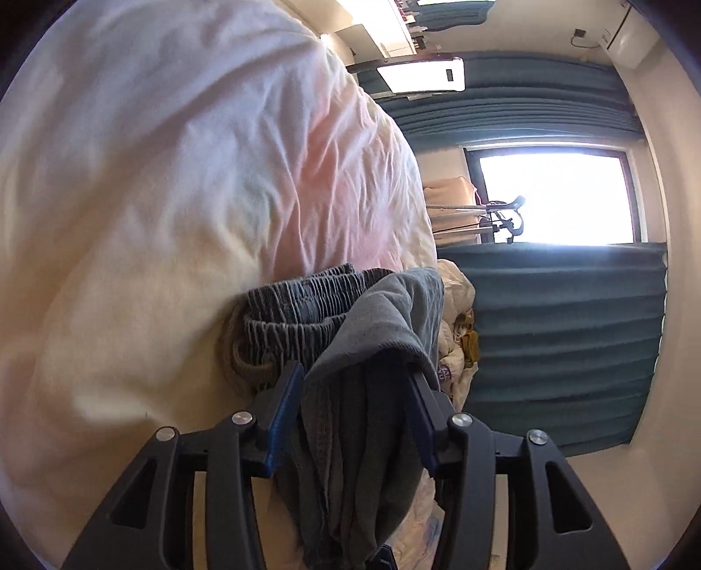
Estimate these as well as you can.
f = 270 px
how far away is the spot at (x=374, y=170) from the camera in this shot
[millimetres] Its depth is about 336mm.
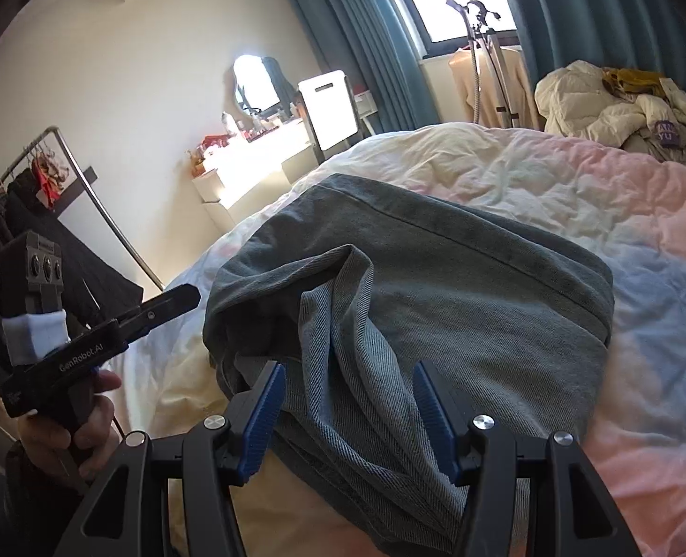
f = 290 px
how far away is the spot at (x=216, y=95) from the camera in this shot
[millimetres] Its depth is about 1272mm.
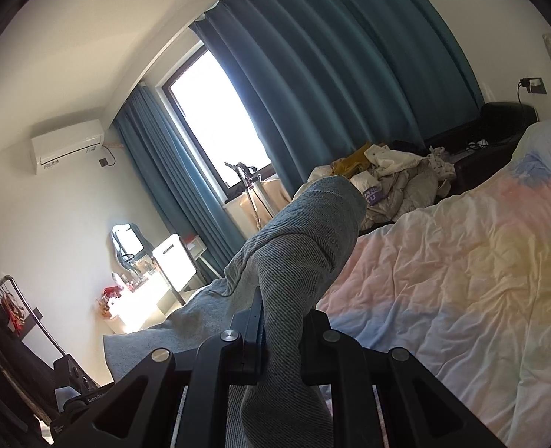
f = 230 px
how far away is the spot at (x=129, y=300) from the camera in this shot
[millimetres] Its depth is about 1293mm.
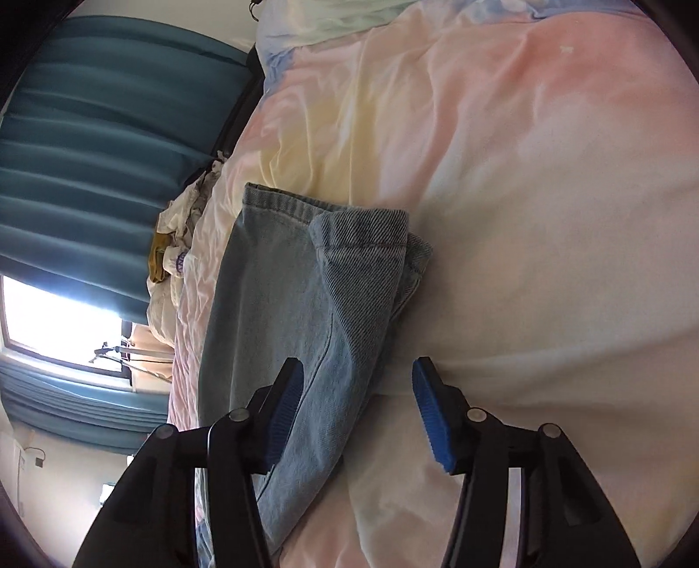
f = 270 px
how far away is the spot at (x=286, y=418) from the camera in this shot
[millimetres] Its depth is about 88mm.
